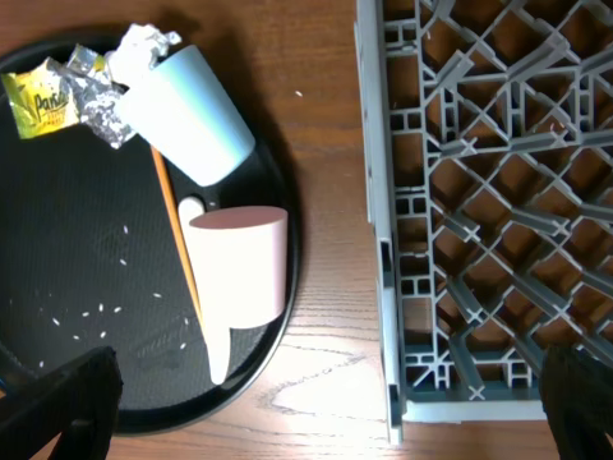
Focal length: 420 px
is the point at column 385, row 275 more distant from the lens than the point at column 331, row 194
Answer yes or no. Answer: No
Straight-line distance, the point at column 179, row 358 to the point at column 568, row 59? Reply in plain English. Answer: Between the point at column 179, row 358 and the point at column 568, row 59, the distance is 41.3 centimetres.
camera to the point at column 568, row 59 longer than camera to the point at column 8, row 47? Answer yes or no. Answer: No
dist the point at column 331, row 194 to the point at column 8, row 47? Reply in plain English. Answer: As the crow flies, the point at column 331, row 194 to the point at column 8, row 47 is 32.0 centimetres.
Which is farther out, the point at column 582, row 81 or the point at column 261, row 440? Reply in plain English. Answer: Of the point at column 582, row 81 and the point at column 261, row 440, the one sitting further away is the point at column 261, row 440.
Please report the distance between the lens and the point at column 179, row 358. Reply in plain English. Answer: Looking through the camera, the point at column 179, row 358 is about 39.6 centimetres away.
